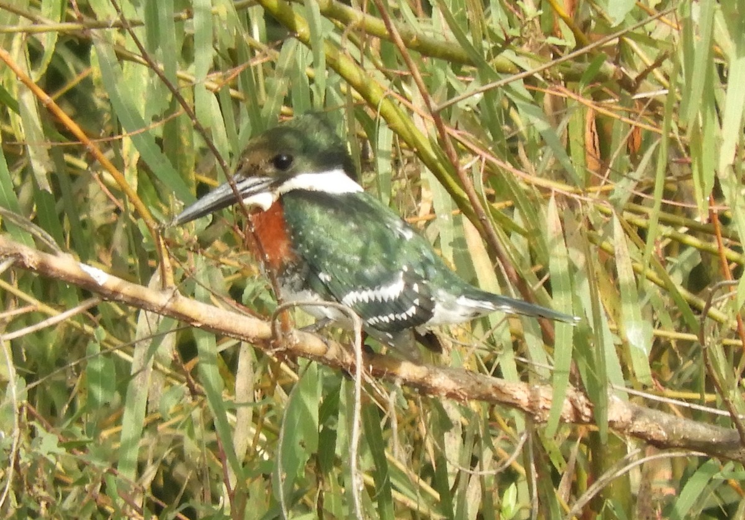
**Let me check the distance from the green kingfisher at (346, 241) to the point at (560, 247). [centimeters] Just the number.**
10.6

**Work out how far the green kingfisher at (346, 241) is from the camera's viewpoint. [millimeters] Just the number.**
640

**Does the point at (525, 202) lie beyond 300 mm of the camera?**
Yes

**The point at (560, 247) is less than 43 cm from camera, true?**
No

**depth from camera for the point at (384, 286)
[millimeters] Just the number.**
640

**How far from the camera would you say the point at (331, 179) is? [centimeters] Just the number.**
68.9

